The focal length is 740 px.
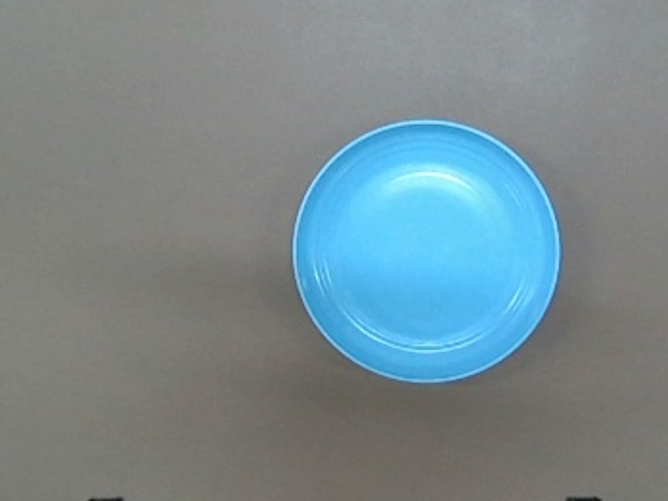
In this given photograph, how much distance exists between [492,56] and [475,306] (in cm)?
18.9

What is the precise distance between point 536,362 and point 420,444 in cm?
11.5

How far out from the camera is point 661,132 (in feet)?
1.742

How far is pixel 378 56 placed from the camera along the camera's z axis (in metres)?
0.549

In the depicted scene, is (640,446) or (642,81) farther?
(640,446)

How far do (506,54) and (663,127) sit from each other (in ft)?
0.422

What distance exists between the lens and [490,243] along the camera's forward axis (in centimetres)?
55.6

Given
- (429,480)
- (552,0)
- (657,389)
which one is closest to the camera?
(552,0)

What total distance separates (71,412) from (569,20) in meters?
0.502

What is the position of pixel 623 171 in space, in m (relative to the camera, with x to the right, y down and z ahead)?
(0.217, -0.060, 0.539)

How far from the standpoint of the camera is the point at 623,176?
1.772 feet

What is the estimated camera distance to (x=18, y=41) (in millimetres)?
584

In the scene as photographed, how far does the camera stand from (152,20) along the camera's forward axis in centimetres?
56.7

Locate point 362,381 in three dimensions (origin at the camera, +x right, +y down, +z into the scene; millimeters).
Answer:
(24, 104, 594)

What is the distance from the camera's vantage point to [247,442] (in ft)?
2.020

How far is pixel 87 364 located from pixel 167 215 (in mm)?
143

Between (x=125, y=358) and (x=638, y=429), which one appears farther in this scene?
(x=125, y=358)

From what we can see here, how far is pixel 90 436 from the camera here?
63.3cm

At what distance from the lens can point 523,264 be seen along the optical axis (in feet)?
1.808

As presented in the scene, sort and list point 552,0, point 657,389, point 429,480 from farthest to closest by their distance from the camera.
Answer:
point 429,480 → point 657,389 → point 552,0

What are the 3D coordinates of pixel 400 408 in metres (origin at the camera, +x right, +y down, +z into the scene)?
(0.054, 0.126, 0.594)

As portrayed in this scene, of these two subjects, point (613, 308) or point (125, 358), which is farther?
point (125, 358)

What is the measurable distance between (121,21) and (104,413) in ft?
1.030
